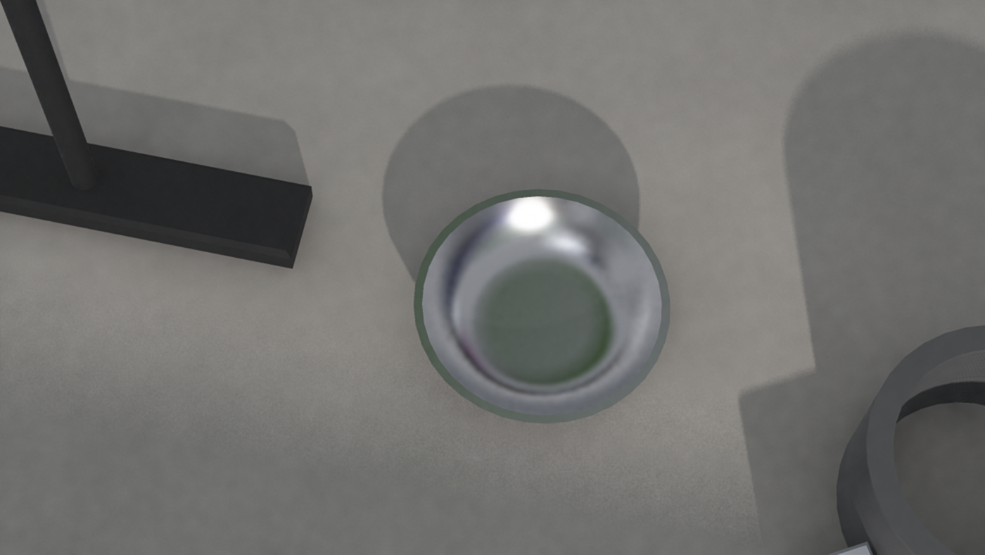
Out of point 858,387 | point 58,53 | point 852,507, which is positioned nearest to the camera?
point 852,507

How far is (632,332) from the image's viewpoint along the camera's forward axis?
63.0 centimetres

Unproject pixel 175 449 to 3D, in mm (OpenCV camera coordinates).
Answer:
(-109, 59, 616)

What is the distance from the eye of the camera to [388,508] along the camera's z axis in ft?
1.997

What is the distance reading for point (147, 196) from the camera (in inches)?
25.34

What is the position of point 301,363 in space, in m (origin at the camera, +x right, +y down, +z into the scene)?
(-0.067, 0.030, 0.631)

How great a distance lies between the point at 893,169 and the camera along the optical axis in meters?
0.670

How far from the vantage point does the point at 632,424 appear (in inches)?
24.57

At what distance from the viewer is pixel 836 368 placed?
0.635m

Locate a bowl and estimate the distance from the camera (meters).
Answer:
(542,306), 0.638 meters

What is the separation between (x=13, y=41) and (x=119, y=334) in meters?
0.131

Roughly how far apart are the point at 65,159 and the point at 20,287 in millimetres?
51

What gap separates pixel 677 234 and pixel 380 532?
15.5 centimetres

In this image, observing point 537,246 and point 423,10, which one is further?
point 423,10

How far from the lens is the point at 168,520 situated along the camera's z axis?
0.605 meters

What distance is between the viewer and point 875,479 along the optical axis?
567 mm

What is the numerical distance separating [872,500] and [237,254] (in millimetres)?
237
